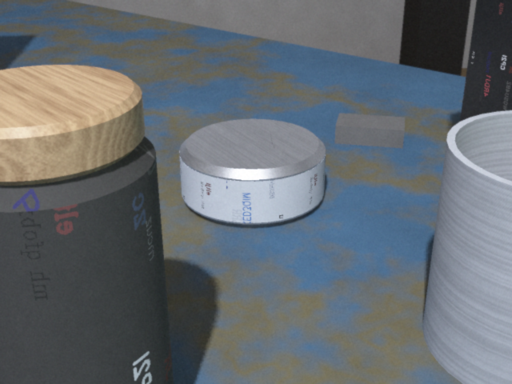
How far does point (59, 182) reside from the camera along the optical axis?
16.7 centimetres

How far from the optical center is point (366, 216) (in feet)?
1.26

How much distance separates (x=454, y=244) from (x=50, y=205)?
5.89 inches

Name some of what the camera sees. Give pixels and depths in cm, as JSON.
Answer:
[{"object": "can", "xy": [252, 172], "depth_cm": 35.6}]

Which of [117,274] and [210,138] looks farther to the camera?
[210,138]

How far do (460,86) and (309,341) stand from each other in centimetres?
38.5

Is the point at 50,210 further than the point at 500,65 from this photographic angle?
No

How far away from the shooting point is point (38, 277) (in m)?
0.17

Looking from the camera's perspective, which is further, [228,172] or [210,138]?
[210,138]

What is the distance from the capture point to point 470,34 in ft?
10.96

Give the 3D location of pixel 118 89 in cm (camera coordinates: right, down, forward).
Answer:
(-3.8, -2.8, 18.4)

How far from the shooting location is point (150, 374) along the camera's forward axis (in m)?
0.21

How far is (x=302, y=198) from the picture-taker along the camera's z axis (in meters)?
0.37

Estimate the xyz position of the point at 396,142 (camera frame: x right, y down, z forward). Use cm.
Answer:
(9.8, -3.5, 47.0)

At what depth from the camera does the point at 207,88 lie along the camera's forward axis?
0.60 m

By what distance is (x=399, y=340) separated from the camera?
0.28 meters

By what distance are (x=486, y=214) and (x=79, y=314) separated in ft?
0.45

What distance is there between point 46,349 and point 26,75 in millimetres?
78
